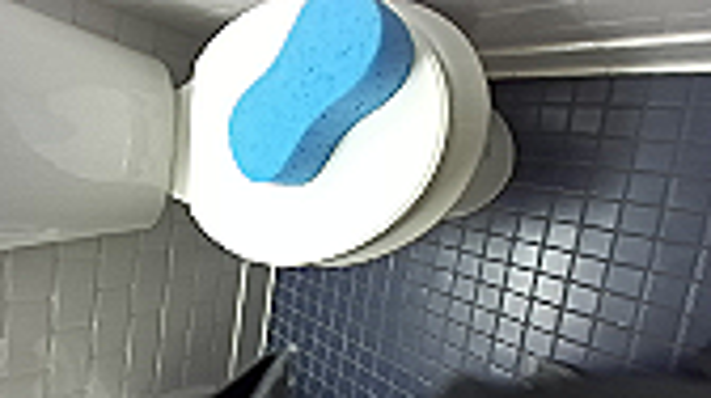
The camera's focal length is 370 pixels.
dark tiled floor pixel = x=552, y=234
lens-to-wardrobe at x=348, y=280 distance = No wardrobe in this image
